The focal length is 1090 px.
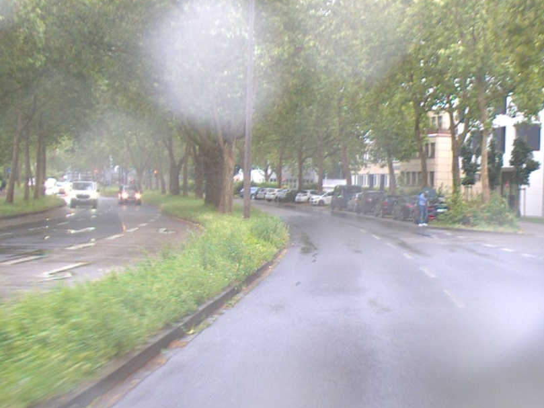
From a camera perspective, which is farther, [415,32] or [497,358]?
[415,32]

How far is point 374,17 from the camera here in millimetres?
52678

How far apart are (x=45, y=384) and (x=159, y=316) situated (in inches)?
148

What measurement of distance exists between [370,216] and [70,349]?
67.1 m

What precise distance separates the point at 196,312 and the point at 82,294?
2008 mm

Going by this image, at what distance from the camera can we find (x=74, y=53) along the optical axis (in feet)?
168

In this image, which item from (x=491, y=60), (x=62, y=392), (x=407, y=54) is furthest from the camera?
(x=407, y=54)

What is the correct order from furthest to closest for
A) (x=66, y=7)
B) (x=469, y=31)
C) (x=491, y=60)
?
1. (x=469, y=31)
2. (x=491, y=60)
3. (x=66, y=7)

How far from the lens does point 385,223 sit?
68.3 m

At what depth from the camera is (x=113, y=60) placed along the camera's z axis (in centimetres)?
6118

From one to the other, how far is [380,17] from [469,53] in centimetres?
636

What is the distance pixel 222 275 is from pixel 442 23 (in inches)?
1465

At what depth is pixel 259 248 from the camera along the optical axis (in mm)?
24198

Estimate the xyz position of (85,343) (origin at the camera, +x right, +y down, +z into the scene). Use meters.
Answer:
(-1.54, 1.11, 9.31)

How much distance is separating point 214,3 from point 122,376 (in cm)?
4353

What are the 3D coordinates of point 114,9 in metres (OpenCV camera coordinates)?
(-7.91, -9.44, 56.54)

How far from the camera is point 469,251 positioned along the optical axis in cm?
2856

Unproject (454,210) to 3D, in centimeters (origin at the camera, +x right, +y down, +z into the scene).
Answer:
(851, 27, 5006)

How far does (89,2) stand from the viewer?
50.9 m

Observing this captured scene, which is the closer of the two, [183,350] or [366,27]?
[183,350]

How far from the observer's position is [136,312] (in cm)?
1063

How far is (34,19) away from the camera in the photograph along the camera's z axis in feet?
148
